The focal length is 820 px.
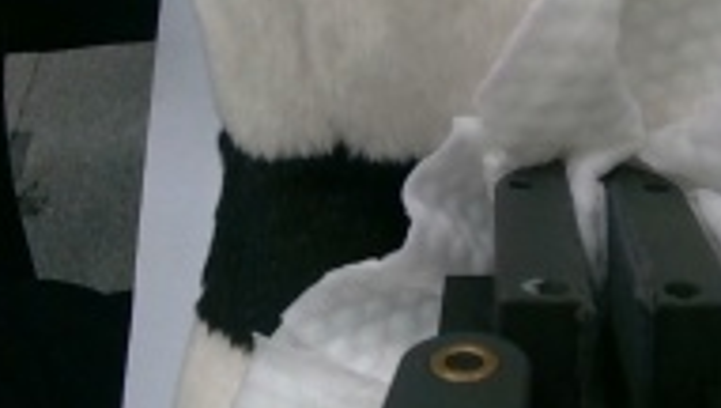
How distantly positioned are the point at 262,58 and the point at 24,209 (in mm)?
1381

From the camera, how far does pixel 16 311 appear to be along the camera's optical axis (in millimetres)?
395

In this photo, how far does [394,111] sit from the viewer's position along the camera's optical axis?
0.450 ft

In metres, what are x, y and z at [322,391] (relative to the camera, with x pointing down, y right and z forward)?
(0.025, -0.004, 0.111)

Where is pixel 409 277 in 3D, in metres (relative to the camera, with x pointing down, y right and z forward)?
(0.010, 0.007, 0.117)

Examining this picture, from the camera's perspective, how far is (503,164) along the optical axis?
0.361 feet

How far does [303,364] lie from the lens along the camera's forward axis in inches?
4.55

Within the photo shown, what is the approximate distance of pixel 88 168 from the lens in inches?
58.34

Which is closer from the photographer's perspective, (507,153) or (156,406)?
(507,153)

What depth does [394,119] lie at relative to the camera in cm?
13.8

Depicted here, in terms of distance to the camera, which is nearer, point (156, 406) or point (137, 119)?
point (156, 406)

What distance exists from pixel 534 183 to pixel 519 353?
0.118 feet

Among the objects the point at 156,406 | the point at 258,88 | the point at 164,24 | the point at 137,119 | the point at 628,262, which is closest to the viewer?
the point at 628,262

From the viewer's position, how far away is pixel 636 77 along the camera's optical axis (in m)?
0.10

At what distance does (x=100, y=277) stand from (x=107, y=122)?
385 millimetres

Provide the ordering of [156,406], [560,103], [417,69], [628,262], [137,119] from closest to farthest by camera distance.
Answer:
[628,262]
[560,103]
[417,69]
[156,406]
[137,119]

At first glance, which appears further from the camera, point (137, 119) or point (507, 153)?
point (137, 119)

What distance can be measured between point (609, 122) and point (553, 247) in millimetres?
28

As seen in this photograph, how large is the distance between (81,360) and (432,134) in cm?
29.1

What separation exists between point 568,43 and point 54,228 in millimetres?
1384

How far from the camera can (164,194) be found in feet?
1.08

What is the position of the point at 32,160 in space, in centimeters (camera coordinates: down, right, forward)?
(-7.8, -55.5, 152.4)

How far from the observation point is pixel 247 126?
15.8cm
